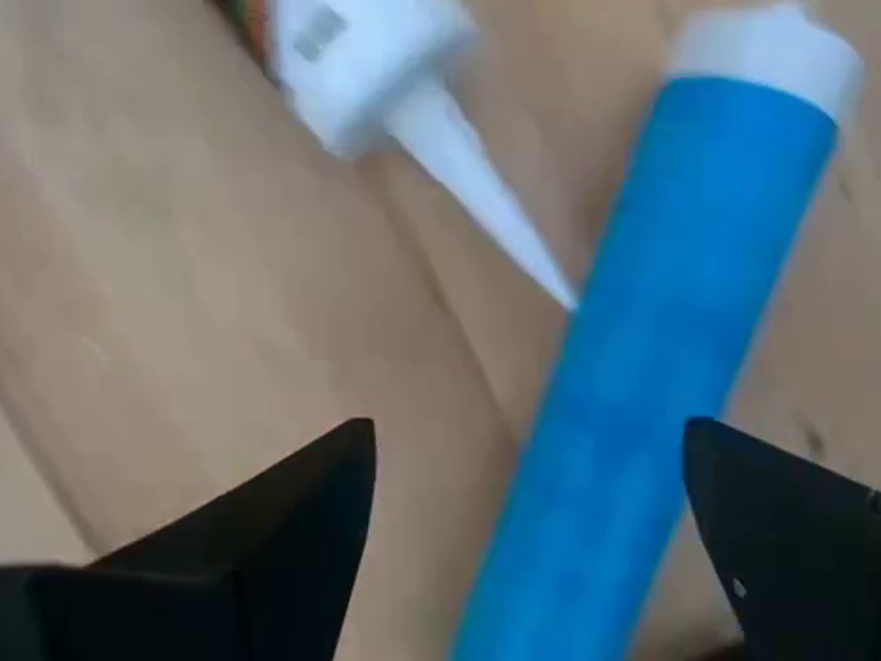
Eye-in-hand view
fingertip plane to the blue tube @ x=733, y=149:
58 mm.
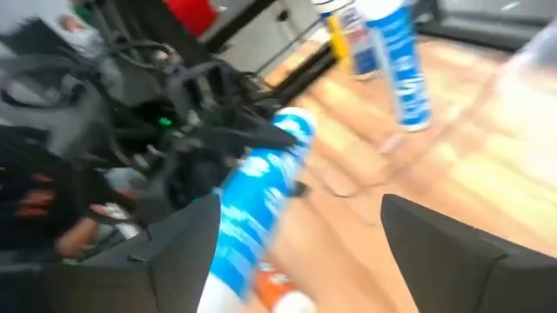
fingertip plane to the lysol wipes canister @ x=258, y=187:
83 mm.
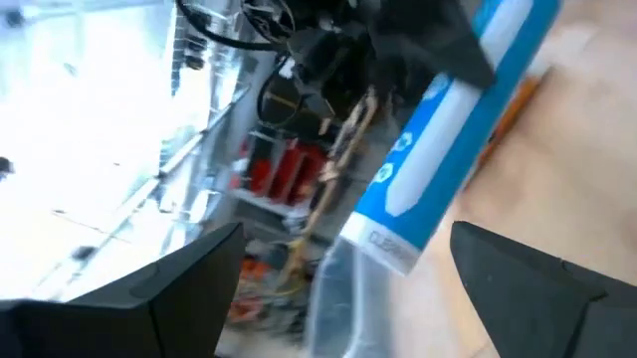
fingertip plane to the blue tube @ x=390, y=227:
48 mm.
